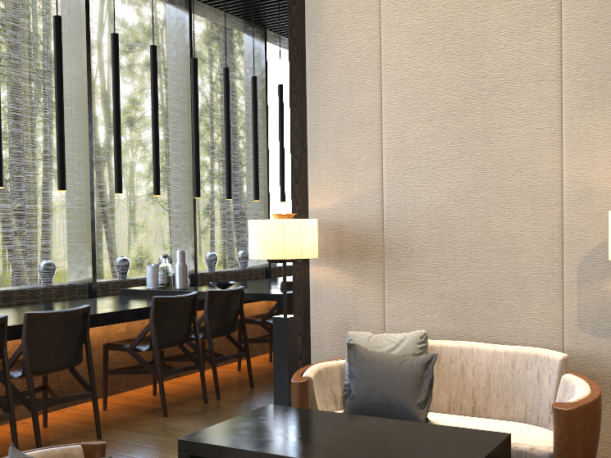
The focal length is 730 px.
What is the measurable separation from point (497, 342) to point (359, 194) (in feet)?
3.61

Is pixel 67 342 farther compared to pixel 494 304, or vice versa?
pixel 67 342

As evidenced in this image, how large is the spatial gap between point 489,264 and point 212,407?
2505 millimetres

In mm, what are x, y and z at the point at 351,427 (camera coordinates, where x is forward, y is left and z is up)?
(2674, -171, -739)

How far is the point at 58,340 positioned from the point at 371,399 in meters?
2.02

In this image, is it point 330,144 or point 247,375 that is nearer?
point 330,144

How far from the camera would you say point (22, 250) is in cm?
654

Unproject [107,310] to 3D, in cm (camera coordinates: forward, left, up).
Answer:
(540, 146, -60)

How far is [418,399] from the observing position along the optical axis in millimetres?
3284

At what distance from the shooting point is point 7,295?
641cm

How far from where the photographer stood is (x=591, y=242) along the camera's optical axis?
3380 millimetres

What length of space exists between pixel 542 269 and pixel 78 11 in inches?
214

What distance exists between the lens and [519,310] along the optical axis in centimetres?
356

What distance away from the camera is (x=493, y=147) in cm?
363

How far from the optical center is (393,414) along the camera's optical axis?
3314 millimetres

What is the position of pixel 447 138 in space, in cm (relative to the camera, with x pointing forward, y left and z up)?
(376, -74, 47)

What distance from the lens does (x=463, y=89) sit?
371 centimetres

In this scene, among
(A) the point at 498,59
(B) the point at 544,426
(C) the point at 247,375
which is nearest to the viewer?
(B) the point at 544,426

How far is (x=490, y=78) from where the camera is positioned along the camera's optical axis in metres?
3.64

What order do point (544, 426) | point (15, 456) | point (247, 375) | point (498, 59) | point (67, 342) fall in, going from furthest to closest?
point (247, 375) → point (67, 342) → point (498, 59) → point (544, 426) → point (15, 456)

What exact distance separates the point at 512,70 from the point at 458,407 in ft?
5.53

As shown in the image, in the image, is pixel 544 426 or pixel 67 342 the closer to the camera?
pixel 544 426

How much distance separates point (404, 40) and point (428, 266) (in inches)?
47.7
